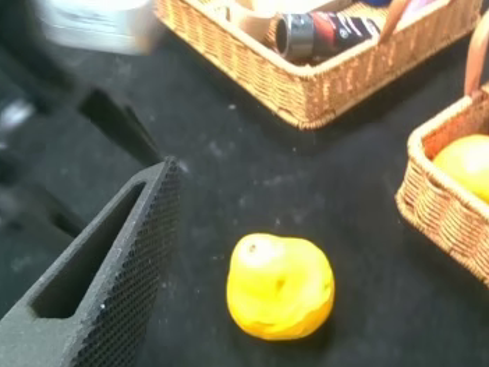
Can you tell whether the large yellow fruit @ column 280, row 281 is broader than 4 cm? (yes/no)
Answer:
Yes.
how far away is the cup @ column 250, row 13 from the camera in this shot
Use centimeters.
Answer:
50.7
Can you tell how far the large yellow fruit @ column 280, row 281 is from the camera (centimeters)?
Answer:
27.4
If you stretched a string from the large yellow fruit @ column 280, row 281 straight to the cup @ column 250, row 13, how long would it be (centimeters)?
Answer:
35.1
